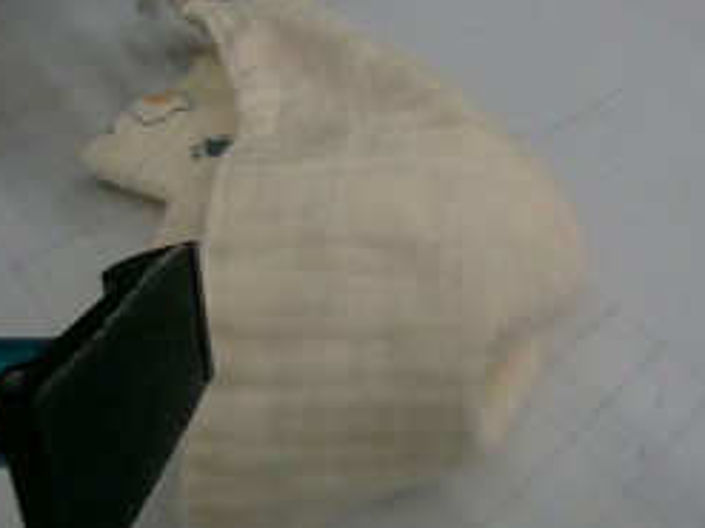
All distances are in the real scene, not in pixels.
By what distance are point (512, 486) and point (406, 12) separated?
251 mm

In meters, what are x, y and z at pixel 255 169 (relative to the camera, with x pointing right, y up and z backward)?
(-0.023, 0.023, -0.154)

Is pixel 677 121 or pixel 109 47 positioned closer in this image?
pixel 677 121

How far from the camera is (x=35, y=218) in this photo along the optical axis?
22.6cm

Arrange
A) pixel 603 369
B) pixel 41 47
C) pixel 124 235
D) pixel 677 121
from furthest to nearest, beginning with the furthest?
1. pixel 41 47
2. pixel 677 121
3. pixel 124 235
4. pixel 603 369

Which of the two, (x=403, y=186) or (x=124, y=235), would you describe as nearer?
(x=403, y=186)

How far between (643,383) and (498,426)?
52mm

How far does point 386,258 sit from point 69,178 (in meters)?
0.152

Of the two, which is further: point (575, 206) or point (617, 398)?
point (575, 206)

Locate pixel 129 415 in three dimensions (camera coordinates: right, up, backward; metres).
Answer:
(-0.027, -0.018, -0.078)

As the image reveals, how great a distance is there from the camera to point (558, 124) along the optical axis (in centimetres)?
26.5

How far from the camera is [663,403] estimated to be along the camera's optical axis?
17.9 centimetres

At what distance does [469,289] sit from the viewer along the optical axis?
139 millimetres

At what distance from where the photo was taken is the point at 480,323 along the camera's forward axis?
5.39 inches

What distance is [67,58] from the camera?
0.290 metres

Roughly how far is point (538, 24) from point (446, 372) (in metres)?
0.252

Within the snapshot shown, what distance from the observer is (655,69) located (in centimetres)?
29.5

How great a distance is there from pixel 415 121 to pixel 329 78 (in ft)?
0.152

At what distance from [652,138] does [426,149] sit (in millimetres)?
152

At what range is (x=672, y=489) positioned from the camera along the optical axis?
0.163 metres

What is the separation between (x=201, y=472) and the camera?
13.3 cm

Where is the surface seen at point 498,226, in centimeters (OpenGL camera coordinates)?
(3.7, 0.9, -15.2)

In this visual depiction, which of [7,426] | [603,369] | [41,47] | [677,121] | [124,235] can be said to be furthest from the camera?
[41,47]
